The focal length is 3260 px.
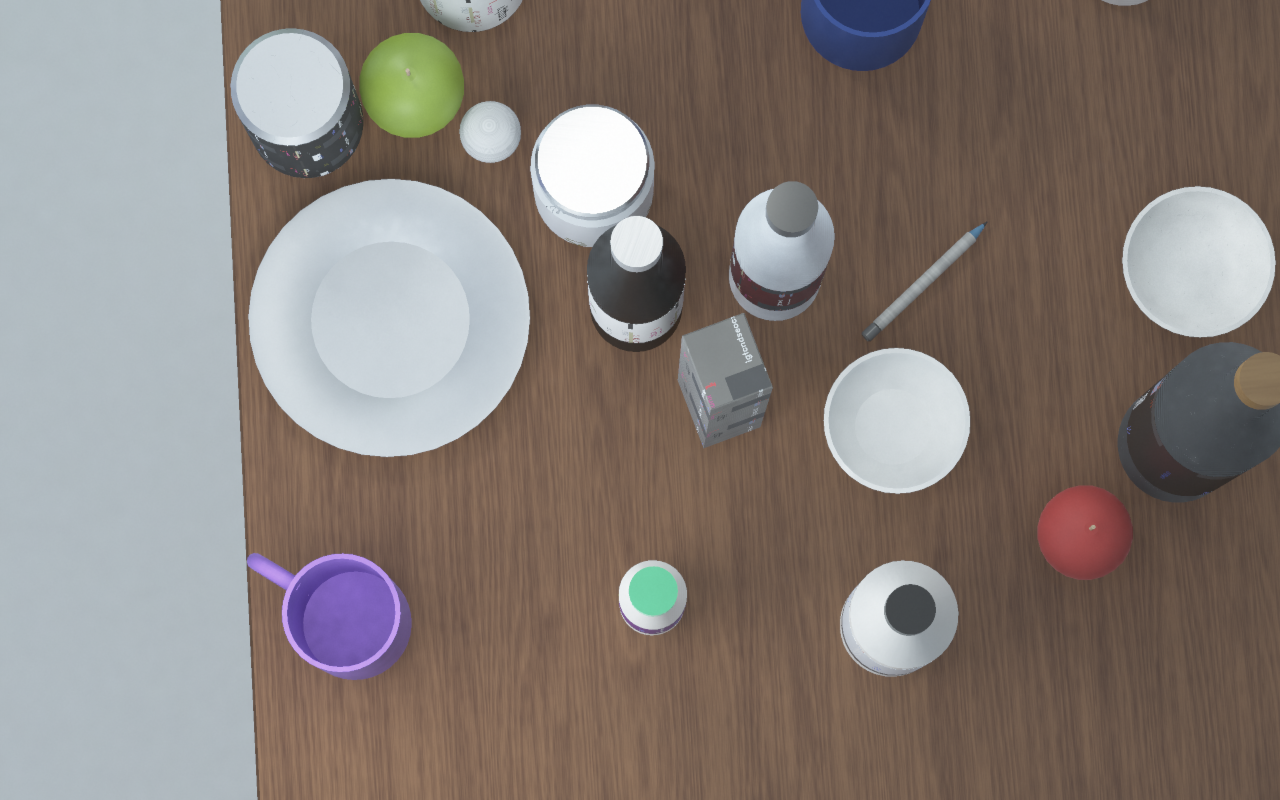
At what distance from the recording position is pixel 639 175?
202.4 cm

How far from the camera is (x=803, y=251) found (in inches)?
76.39

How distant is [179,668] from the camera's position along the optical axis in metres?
2.974

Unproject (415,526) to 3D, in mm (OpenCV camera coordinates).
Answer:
(-144, 81, 2090)

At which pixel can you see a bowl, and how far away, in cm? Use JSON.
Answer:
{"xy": [896, 420], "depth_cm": 209.6}

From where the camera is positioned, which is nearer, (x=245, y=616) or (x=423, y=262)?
(x=423, y=262)

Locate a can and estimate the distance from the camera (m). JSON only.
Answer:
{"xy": [297, 102], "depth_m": 2.014}

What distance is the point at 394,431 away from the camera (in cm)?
208.6

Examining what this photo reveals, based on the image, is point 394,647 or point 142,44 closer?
point 394,647

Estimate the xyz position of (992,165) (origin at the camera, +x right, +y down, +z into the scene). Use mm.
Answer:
(229, -152, 2122)

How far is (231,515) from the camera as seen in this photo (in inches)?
117.81

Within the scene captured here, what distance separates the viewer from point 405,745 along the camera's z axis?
2071 mm

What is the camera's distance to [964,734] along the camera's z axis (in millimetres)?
2073

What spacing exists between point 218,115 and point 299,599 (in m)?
1.096

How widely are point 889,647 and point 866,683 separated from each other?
0.386 ft

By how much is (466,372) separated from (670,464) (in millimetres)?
144

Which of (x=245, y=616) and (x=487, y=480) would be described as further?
(x=245, y=616)

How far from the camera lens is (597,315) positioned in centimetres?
203.5

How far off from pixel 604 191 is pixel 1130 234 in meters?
0.343
